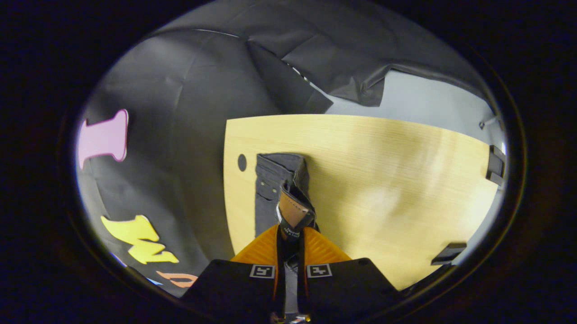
Q1. From the camera's point of view, which is nearer: the spot at (333, 86) or the spot at (179, 88)?
A: the spot at (179, 88) B: the spot at (333, 86)
A1. A

Q2. Please give distance of the spot at (261, 161) from the spot at (287, 158).
A: 7.9 cm B: 3.8 cm
A2. A

Q3. Is the distance from the camera to the spot at (197, 164) smaller than the distance from the camera to the spot at (261, 161)?
A: No B: Yes
A3. A

Q4. At what distance from the camera does the spot at (173, 226) appear?
A: 7.5 cm B: 74.8 cm C: 16.1 cm D: 34.7 cm
A4. D

Q5. What's the camera depth reading for the spot at (226, 258)?
A: 58.1 cm B: 29.2 cm
A5. A

